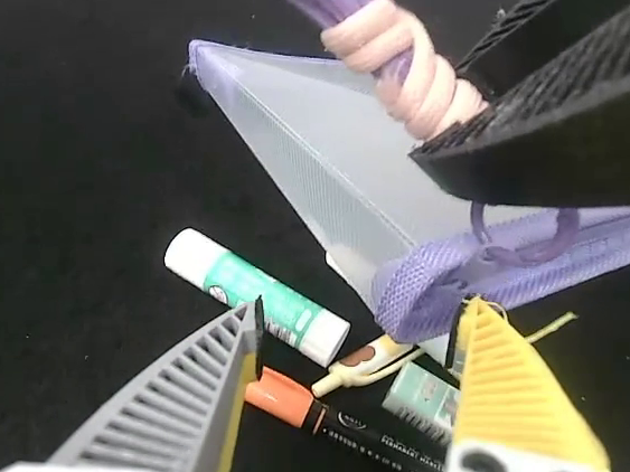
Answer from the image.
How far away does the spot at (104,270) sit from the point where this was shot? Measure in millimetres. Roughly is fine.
224mm
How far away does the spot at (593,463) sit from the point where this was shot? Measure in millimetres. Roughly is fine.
74mm
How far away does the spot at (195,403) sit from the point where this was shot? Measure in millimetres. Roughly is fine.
91mm
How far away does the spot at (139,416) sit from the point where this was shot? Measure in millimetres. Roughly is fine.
87mm
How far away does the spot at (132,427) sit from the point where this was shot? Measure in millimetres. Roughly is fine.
83mm
